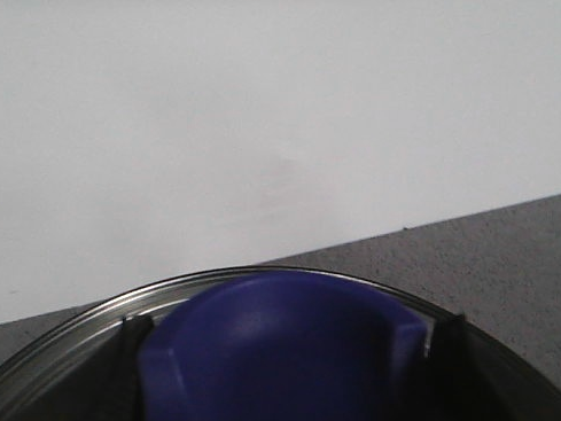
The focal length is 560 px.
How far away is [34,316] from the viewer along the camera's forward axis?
16.02 inches

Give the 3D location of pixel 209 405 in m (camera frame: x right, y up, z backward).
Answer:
(-0.013, -0.036, -0.107)

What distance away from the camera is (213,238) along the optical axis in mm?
437

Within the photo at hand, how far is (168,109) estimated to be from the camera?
362 mm

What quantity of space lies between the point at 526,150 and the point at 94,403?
536mm

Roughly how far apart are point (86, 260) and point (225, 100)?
148 mm

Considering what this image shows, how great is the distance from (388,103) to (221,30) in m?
0.15

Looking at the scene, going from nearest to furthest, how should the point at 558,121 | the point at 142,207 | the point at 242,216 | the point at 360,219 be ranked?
the point at 142,207 < the point at 242,216 < the point at 360,219 < the point at 558,121

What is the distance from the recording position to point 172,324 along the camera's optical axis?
109mm

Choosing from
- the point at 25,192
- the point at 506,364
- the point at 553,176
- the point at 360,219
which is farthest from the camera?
the point at 553,176

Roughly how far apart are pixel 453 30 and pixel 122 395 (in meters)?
0.40

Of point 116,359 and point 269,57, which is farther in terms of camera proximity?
point 269,57

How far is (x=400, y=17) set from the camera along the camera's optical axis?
1.312 feet

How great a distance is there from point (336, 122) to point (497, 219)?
0.759 feet

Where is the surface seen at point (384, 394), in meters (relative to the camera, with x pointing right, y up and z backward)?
(0.020, -0.035, -0.110)

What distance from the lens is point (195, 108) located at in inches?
14.57

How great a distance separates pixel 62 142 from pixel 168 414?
281 millimetres

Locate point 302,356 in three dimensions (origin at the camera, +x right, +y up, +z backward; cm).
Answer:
(0.4, -3.0, -11.6)

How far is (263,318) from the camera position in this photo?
4.63 inches

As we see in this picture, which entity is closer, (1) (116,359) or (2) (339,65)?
(1) (116,359)

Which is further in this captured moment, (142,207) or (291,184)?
(291,184)

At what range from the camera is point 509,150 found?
53.3cm

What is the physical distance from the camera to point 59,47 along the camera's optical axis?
1.036 feet
